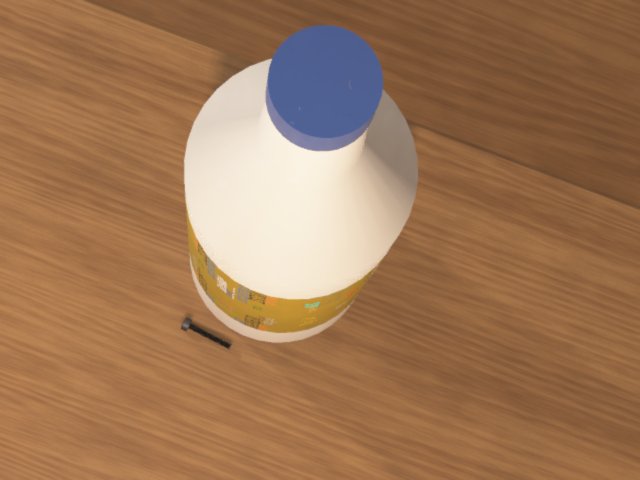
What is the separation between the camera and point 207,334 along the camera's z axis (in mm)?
731

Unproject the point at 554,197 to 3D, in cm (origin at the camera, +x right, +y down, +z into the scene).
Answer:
(10.2, -1.9, 75.4)

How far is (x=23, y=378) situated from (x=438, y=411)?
0.176 meters

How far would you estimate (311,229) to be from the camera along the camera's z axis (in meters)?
0.525

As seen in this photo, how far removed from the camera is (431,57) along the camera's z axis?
67.62 inches

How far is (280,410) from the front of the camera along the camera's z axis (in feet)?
2.401

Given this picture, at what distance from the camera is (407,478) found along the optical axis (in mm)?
731

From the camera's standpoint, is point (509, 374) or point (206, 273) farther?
point (509, 374)

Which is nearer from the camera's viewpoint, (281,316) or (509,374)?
(281,316)

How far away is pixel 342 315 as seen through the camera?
2.427ft

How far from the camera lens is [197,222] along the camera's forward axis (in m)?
0.554

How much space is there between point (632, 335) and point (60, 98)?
0.268 metres

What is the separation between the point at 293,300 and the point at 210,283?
0.220 feet

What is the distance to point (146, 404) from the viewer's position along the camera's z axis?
0.729 metres

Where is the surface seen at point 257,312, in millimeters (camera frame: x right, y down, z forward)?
(-23, 27, 642)

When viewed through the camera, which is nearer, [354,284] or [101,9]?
[354,284]

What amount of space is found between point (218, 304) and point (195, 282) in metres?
0.046
